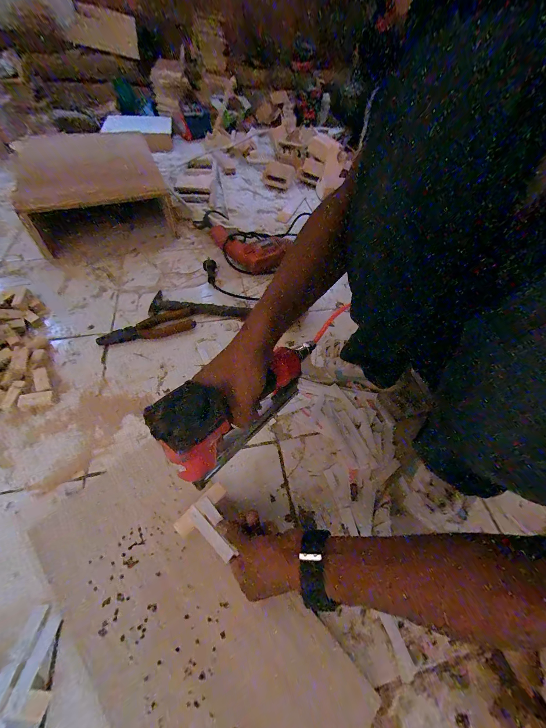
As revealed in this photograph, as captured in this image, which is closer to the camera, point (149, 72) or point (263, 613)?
point (263, 613)

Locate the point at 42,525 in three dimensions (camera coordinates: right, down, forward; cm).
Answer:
(-31.5, 22.1, 37.0)

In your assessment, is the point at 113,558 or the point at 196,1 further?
the point at 196,1

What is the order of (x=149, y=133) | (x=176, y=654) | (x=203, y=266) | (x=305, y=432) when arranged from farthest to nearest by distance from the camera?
1. (x=149, y=133)
2. (x=203, y=266)
3. (x=305, y=432)
4. (x=176, y=654)

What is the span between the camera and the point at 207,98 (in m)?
1.207

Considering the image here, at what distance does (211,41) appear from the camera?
40.82 inches

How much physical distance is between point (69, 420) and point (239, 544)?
346 mm

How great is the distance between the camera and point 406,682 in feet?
1.028

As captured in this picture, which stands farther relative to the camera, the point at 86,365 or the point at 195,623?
the point at 86,365

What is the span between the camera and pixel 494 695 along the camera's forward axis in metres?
0.305

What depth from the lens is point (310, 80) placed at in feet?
4.265

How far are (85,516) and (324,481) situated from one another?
1.143 feet

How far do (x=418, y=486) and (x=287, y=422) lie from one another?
21.8 centimetres

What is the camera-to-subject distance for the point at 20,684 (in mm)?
280

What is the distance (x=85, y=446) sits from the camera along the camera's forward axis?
1.434ft

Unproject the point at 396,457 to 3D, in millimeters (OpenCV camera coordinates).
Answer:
(201, 152, 441)

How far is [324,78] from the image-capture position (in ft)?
4.404

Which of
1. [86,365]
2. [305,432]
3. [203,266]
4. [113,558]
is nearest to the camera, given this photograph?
[113,558]

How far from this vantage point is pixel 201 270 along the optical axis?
71.4cm

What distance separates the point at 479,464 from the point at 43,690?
0.568 m

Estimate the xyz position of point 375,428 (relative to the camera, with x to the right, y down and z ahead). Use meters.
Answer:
(0.180, 0.113, 0.475)

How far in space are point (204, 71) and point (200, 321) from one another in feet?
3.909

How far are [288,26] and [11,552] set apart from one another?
1818mm
